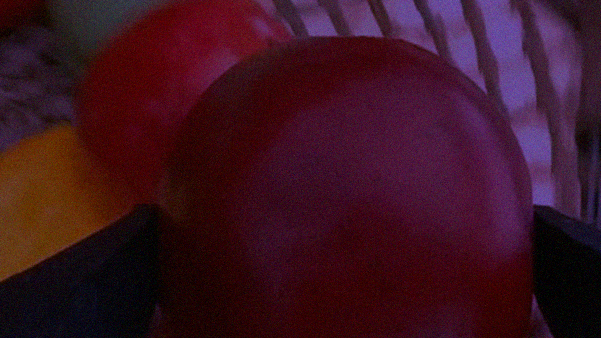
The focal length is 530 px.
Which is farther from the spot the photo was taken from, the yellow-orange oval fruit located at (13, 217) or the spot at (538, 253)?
The yellow-orange oval fruit located at (13, 217)
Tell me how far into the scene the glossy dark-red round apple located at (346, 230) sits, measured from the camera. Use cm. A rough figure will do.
Around 8 centimeters
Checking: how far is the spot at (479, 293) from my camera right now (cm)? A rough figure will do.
Around 8 centimeters
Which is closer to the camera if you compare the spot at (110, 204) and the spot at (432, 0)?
The spot at (110, 204)
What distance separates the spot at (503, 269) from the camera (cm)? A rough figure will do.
Around 9 centimeters
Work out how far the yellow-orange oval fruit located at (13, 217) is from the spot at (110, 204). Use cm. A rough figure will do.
Around 3 centimeters
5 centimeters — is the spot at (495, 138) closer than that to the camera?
No
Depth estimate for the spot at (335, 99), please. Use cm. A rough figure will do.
Around 9 centimeters
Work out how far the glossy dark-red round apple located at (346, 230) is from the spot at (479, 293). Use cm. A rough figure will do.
Around 2 centimeters
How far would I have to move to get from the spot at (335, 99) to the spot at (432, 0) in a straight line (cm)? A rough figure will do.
Around 16 centimeters
